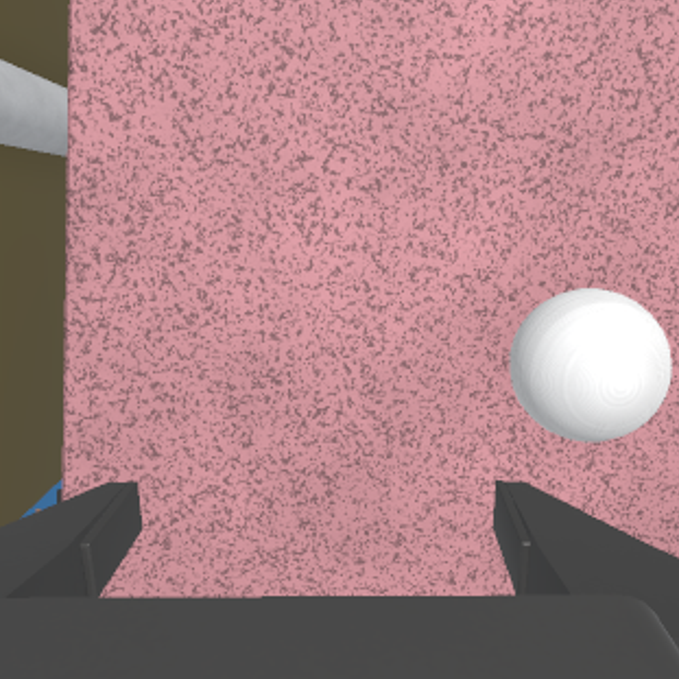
> Which is further off, the ball located at [590, 365] or the spot at pixel [129, 164]?
the spot at pixel [129, 164]
> Pick the farther one: the spot at pixel [295, 99] or the spot at pixel [254, 516].
the spot at pixel [254, 516]
> What distance separates the spot at pixel [411, 20] from the camera?
approximately 22.1 cm
> Which lies at the greater depth: the spot at pixel [195, 328] or the spot at pixel [586, 409]?
the spot at pixel [195, 328]
